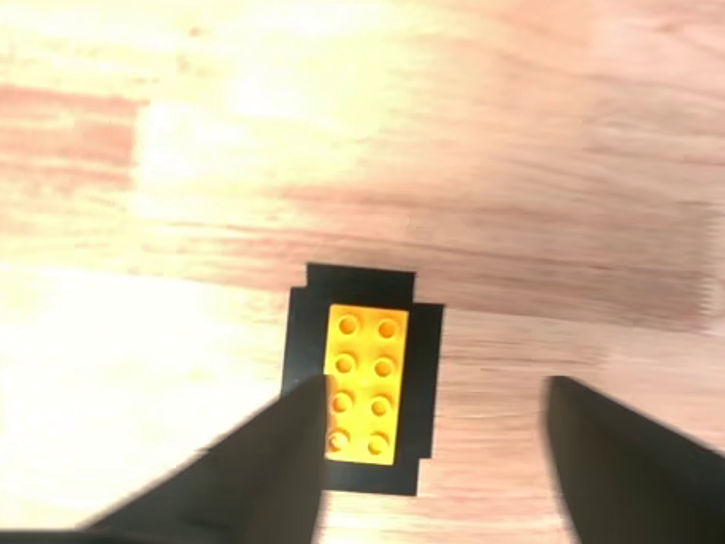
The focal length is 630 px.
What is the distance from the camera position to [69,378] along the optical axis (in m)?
0.29

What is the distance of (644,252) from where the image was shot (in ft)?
0.95

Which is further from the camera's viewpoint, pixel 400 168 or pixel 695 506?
pixel 400 168

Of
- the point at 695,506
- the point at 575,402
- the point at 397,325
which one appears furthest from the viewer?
the point at 397,325

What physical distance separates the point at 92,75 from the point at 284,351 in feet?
0.50

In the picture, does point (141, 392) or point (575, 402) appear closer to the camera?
point (575, 402)

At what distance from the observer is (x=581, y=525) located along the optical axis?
92 mm

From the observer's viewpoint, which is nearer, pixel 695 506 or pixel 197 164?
pixel 695 506

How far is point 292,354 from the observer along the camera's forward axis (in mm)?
287

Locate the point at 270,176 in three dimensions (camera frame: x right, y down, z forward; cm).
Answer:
(-4.2, -4.3, 29.0)

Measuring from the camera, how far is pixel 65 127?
0.953 ft

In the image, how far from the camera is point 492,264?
0.947 ft

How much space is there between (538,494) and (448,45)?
21.3 cm

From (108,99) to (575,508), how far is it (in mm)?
272

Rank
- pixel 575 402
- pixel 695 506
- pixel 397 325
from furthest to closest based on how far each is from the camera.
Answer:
pixel 397 325 > pixel 575 402 > pixel 695 506

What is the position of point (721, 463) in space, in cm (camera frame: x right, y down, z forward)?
(4.2, 2.3, 7.1)

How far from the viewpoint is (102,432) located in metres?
0.29

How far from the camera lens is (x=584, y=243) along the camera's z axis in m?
0.29

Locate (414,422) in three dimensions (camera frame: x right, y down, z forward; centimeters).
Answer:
(2.4, 6.9, 28.5)

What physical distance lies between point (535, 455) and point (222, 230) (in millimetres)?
178

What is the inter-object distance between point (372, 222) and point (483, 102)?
7.7 centimetres

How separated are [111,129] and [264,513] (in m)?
0.26

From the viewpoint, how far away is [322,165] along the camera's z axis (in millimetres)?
290
